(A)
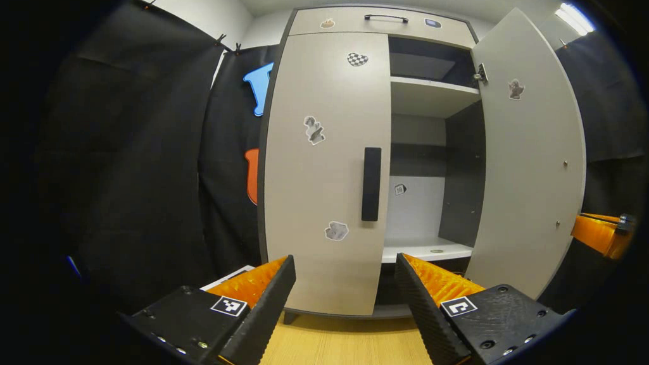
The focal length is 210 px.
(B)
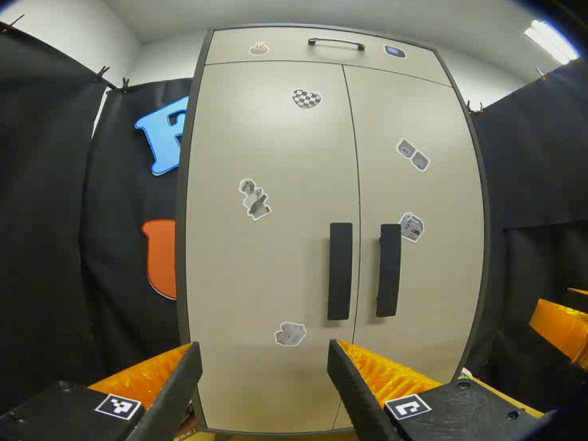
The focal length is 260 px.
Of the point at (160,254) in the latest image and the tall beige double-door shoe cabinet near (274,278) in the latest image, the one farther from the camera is the point at (160,254) in the latest image.
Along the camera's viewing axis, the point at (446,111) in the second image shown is 0.412m out.
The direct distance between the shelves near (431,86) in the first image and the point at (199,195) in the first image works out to 1.086m.
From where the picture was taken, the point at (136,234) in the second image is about 0.763m away.
